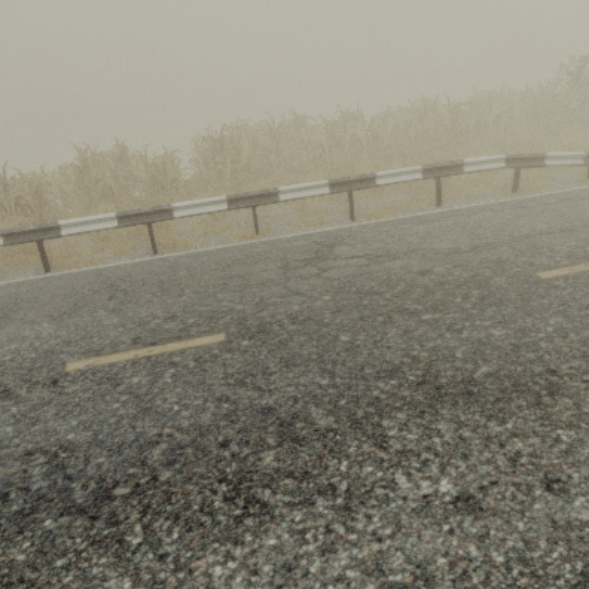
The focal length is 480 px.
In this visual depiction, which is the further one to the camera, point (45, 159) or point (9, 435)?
point (45, 159)

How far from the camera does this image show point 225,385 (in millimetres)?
4898

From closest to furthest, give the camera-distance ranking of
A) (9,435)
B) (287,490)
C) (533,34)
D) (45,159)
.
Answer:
(287,490)
(9,435)
(45,159)
(533,34)

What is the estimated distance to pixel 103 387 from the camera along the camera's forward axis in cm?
512

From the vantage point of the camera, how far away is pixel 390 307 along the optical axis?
589 cm

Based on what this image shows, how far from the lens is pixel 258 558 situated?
333 cm

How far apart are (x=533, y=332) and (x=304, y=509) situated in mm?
3067

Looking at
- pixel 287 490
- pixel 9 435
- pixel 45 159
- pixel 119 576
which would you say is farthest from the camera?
pixel 45 159

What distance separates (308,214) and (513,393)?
23.4 feet

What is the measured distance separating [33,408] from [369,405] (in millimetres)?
3290

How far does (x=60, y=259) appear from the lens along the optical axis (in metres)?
9.67

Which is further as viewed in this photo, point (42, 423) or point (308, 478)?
point (42, 423)

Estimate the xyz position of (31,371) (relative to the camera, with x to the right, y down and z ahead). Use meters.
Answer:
(-2.93, 0.81, 5.56)

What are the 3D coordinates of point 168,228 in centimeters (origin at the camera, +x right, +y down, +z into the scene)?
(-287, -158, 1087)

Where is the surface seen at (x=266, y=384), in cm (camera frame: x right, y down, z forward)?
(-26, 84, 484)

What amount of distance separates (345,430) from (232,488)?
1.01 m

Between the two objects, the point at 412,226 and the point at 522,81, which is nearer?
the point at 412,226

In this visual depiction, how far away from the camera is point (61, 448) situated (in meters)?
4.40

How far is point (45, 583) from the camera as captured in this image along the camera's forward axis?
3368 millimetres

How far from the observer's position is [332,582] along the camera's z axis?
3.15 metres

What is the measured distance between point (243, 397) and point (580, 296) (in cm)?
407

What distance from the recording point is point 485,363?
15.5ft
